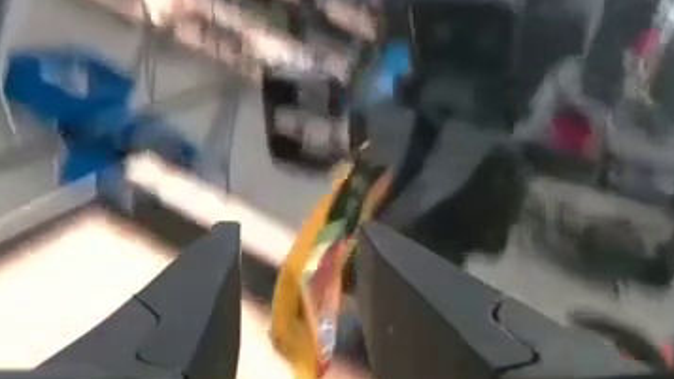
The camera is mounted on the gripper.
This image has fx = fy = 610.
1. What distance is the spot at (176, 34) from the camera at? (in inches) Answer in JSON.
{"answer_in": 76.0}
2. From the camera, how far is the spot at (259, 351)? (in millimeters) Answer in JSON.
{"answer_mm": 626}
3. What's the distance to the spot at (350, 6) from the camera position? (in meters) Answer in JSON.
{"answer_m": 4.542}
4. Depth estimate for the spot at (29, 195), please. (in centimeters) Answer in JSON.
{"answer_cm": 210.3}
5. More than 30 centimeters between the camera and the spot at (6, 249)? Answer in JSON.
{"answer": true}
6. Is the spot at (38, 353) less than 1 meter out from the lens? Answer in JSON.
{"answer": true}
